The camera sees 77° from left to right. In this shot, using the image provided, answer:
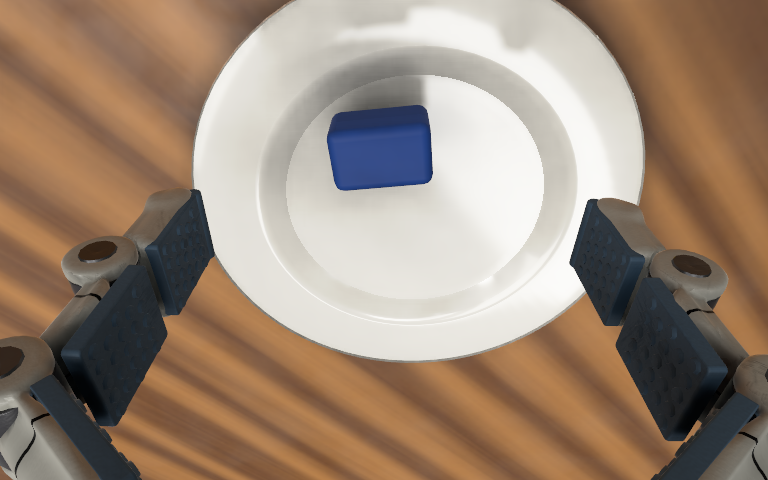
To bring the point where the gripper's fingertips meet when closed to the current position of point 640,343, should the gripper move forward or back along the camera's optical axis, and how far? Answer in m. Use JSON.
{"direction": "back", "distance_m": 0.034}

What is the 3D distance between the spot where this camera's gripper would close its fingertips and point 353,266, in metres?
0.126

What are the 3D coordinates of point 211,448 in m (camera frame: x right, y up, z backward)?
(-0.134, -0.162, -0.375)

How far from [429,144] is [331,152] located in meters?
0.038

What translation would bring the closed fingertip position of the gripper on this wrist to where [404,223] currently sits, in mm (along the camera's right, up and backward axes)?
(8, 4, -107)

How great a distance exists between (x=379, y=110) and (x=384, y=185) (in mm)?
31

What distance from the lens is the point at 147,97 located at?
216mm

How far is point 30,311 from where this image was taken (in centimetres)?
29.4

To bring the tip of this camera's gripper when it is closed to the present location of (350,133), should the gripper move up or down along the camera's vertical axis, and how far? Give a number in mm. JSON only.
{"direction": "up", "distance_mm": 36}

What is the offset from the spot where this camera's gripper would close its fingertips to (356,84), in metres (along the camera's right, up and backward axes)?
(-0.014, 0.062, -0.065)

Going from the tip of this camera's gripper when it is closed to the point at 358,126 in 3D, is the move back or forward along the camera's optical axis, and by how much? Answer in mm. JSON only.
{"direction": "forward", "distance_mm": 43}

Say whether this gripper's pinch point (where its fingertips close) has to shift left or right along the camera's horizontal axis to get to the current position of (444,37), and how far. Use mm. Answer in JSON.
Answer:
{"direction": "right", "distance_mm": 21}

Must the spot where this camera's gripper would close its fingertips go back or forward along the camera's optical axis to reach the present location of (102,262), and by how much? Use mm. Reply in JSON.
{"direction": "back", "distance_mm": 36}

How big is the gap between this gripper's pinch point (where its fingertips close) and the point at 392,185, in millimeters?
56

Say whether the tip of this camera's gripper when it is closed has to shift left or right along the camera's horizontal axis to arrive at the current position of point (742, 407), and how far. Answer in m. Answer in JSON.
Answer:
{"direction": "right", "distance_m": 0.055}

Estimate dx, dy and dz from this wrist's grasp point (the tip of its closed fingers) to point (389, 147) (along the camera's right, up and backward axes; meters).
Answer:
(0.000, 0.031, -0.043)

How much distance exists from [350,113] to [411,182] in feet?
0.124

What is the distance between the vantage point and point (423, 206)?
24.1 cm

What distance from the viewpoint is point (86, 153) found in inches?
9.15

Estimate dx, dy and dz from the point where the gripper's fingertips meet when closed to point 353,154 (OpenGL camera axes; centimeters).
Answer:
(-1.4, 2.8, -4.5)
